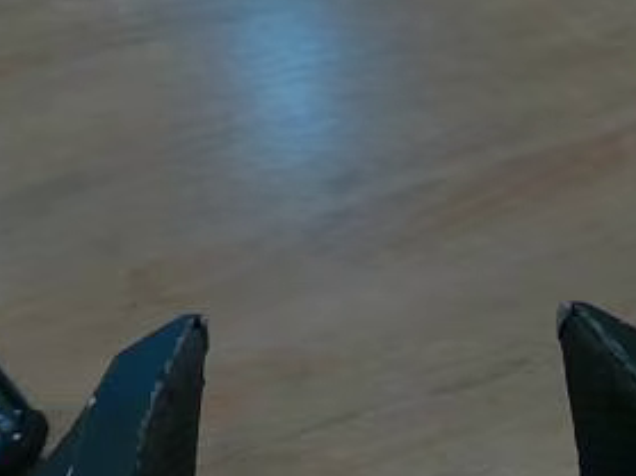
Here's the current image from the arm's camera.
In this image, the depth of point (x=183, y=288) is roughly 12.2 in.
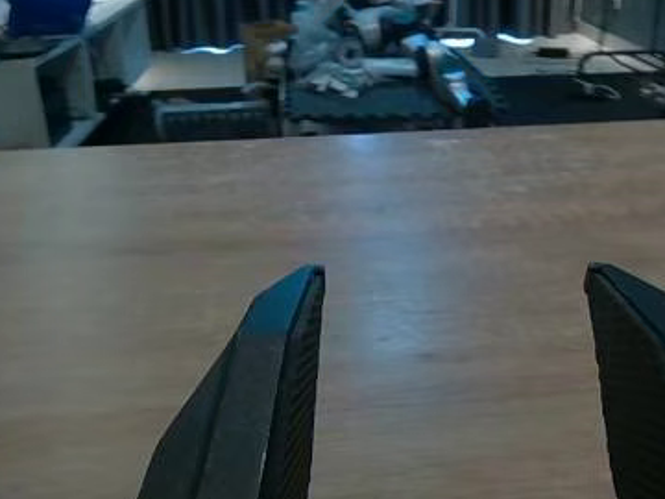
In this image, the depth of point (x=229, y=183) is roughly 23.4 in.
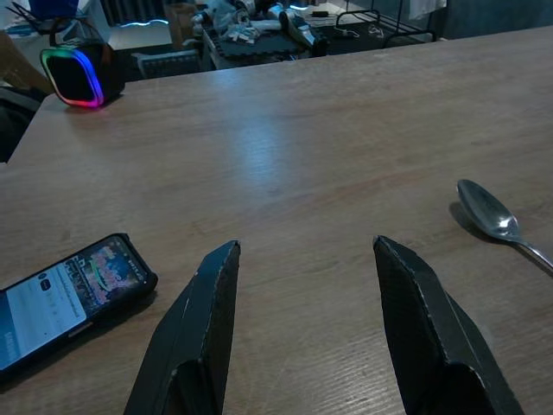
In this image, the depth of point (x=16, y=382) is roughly 8.5 in.
